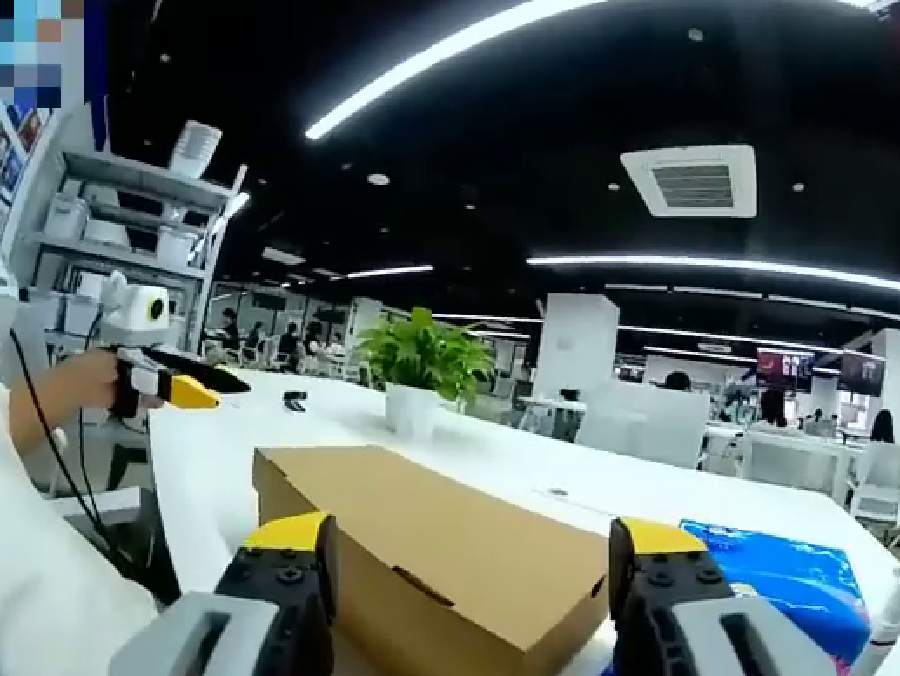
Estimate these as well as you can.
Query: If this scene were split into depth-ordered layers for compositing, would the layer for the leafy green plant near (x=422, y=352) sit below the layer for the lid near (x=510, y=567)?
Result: yes
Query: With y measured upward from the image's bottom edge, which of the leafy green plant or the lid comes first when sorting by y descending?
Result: the leafy green plant
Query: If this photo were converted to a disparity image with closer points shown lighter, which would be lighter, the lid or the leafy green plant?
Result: the lid
